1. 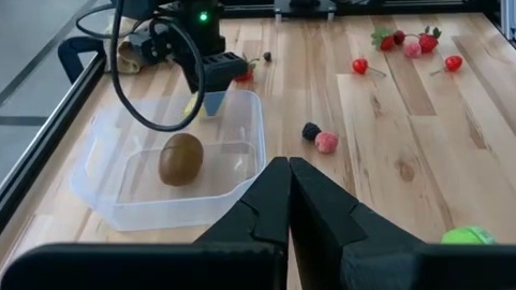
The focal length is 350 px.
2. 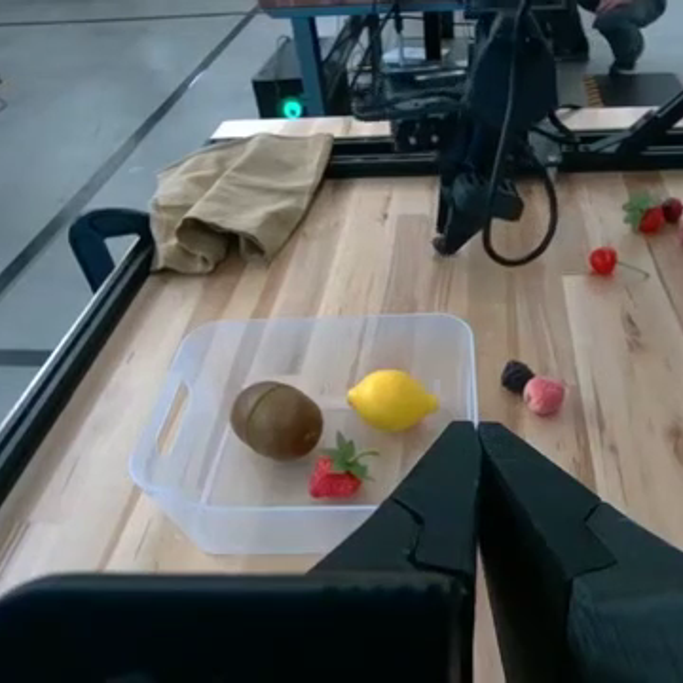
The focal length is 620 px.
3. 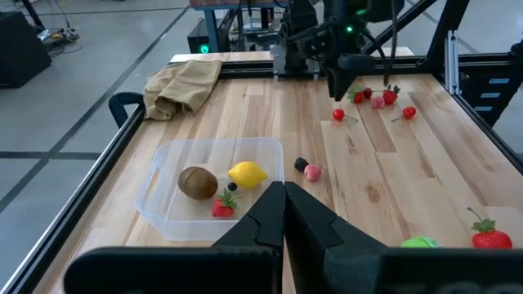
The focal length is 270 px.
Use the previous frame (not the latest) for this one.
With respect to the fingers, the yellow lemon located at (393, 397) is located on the left.
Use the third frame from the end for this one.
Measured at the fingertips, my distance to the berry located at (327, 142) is 340 mm.
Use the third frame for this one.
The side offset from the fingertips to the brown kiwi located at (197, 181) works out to 112 mm to the left.
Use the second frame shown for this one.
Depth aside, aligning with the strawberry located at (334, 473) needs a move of 75 mm to the left and 166 mm down.
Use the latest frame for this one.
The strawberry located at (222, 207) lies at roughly 413 mm from the camera.
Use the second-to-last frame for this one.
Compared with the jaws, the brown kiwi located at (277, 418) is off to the left.
